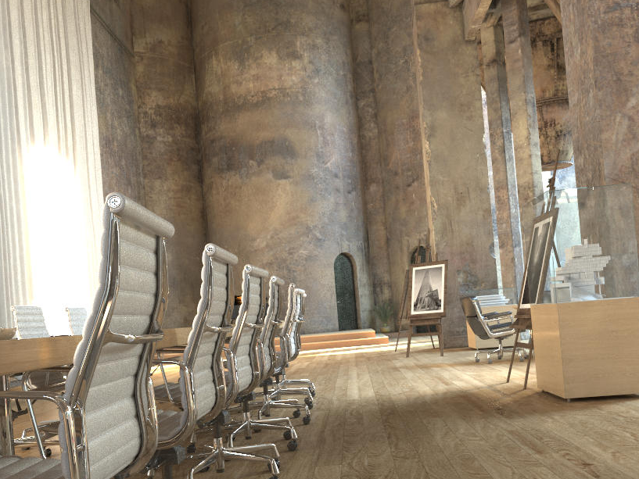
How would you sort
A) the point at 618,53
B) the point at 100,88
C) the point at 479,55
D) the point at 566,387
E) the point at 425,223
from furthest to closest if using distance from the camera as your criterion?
the point at 425,223, the point at 100,88, the point at 479,55, the point at 618,53, the point at 566,387

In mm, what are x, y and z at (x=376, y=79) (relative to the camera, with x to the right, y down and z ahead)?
(1739, -4884, 21798)

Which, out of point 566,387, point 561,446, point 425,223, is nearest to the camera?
point 561,446

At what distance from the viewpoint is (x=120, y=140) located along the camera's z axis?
18513mm

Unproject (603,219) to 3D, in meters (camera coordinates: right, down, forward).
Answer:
(22.18, -1.45, 55.09)

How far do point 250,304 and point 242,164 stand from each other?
17194mm

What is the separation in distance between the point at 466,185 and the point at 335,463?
10.2 m

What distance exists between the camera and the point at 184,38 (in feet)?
72.1

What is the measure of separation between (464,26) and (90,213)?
8.62 m

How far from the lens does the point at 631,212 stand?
5494cm

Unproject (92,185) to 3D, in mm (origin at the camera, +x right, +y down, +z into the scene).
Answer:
(-5124, -1213, 15538)

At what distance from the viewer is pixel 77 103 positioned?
1518cm

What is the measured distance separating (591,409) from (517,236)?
9.74 metres

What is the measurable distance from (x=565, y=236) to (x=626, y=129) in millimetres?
48427

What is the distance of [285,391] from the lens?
5800 millimetres

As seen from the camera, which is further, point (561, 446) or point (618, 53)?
point (618, 53)

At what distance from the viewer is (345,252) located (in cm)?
2031

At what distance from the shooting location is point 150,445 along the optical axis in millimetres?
1666

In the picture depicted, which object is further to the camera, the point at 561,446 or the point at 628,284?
the point at 628,284

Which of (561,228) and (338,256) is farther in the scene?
(561,228)

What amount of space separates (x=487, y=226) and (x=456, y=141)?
1.68m

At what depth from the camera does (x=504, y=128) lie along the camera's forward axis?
1415cm

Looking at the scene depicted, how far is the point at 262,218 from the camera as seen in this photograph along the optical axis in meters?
19.8
